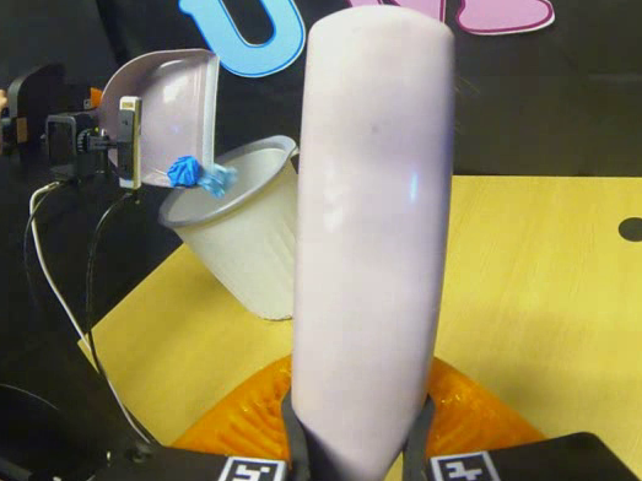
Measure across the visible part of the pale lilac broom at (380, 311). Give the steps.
True size ≈ 3.4 cm
Opposite edges: (294, 308), (438, 314)
Size in the image = sqrt((438 - 294)^2 + (314 - 308)^2) = 144 px
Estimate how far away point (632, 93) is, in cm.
45.1
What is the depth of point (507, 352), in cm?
36.0
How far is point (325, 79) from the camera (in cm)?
8.6
